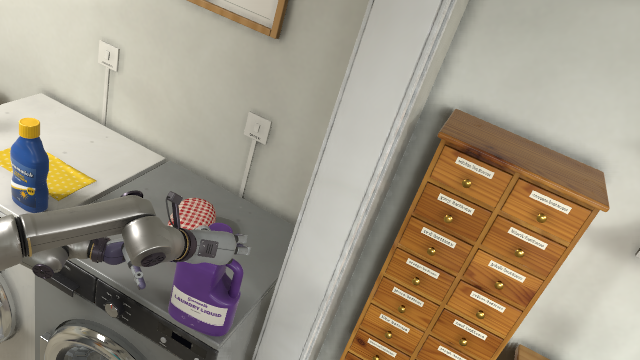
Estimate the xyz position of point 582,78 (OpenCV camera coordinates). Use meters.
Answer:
(0.631, -0.244, 1.241)

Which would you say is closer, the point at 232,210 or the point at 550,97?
the point at 550,97

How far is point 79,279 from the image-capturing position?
1379 millimetres

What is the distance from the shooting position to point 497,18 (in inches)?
49.84

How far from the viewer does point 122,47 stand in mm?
1772

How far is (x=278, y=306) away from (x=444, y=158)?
22.97 inches

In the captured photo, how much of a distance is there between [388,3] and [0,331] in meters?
1.538

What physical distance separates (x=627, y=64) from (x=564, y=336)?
0.796 meters

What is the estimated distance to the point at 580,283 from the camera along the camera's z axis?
56.56 inches

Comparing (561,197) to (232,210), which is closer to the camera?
(561,197)

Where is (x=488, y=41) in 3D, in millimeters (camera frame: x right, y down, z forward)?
(422, -347, 1294)

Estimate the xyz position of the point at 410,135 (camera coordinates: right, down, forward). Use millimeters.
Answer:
(254, -125, 1447)

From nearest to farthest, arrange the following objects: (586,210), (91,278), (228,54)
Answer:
1. (586,210)
2. (91,278)
3. (228,54)

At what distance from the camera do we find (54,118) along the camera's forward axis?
73.82 inches

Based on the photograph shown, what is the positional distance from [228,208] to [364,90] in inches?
32.57

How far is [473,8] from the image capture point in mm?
1279

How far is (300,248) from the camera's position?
1274mm

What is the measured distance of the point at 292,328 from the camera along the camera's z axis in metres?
1.391

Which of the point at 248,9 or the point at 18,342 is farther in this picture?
the point at 18,342

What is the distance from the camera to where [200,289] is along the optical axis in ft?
3.933

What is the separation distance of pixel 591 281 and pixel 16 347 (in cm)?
180.0

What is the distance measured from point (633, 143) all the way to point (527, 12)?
408 mm

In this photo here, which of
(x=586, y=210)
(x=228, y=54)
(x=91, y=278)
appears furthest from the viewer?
(x=228, y=54)
